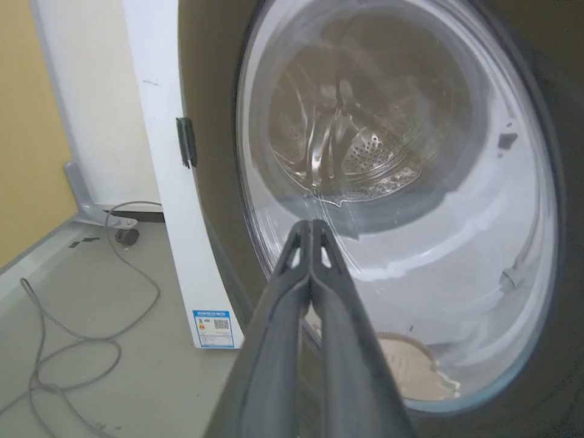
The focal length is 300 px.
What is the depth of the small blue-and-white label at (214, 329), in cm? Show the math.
True size ≈ 7.1 cm
Edges: (196, 329), (232, 329)
Size in pixels = 232 - 196 = 36 px
Distance = focal length · true size / size in pixels = 300 · 7.1 / 36 = 59.2 cm
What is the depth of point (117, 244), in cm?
96.7
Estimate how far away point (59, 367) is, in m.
0.60
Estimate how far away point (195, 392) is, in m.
0.57
